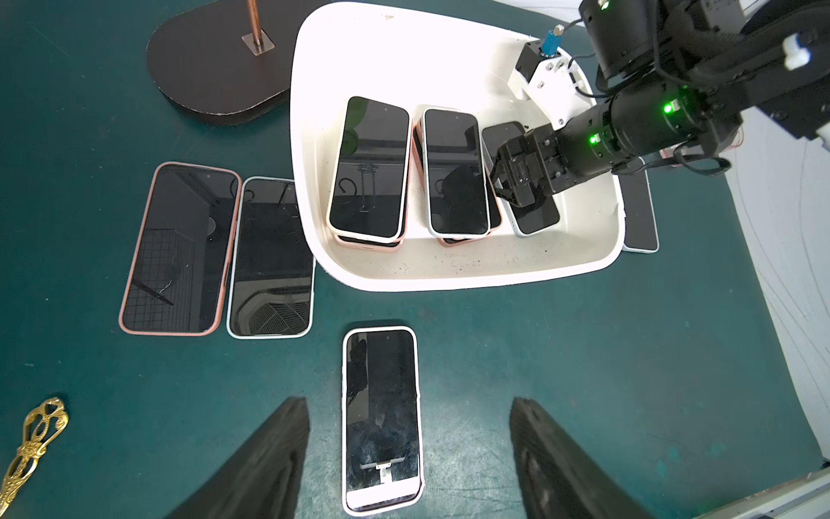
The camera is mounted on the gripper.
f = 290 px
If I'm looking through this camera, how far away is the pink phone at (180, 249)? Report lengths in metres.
About 0.271 metres
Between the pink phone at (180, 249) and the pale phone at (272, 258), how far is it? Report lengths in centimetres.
About 7.9 centimetres
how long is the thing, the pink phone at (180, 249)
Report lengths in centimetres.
About 15.3 centimetres
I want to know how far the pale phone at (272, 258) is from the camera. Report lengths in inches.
About 11.4 inches
